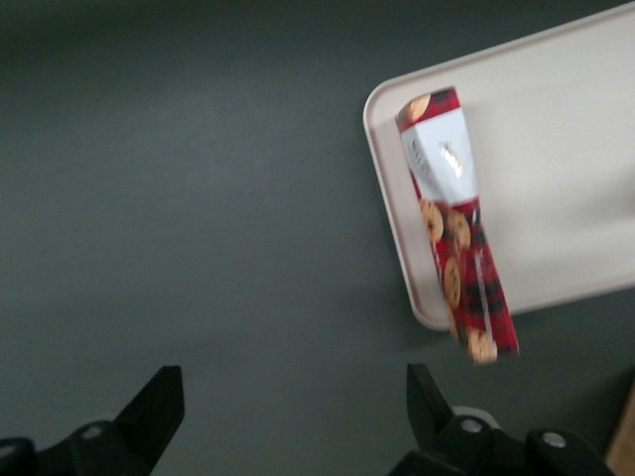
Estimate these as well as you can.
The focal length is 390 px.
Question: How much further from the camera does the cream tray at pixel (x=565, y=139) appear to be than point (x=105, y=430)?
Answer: 11.0 inches

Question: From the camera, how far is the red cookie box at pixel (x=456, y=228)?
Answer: 13.0 inches

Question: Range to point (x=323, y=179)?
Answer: 16.2 inches

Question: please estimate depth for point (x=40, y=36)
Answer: 15.9 inches

